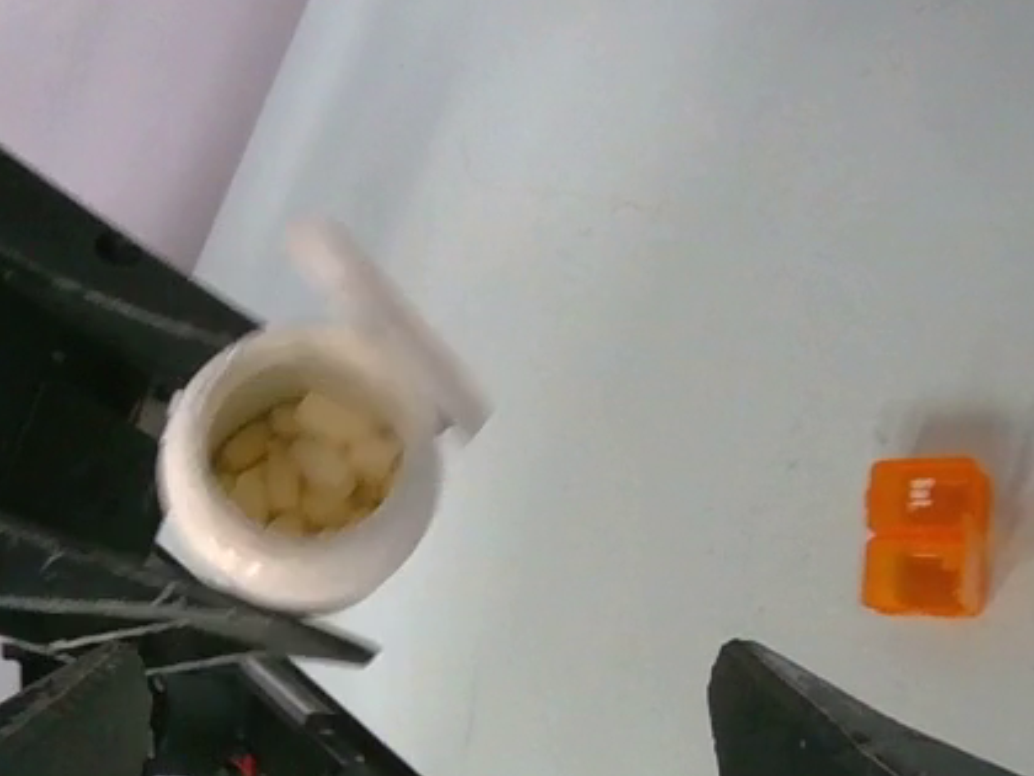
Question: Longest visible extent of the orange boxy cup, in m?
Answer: Best guess, 0.057 m.

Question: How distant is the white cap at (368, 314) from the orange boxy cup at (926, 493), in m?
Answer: Just about 0.295 m.

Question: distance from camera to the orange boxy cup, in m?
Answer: Looks like 0.387 m.

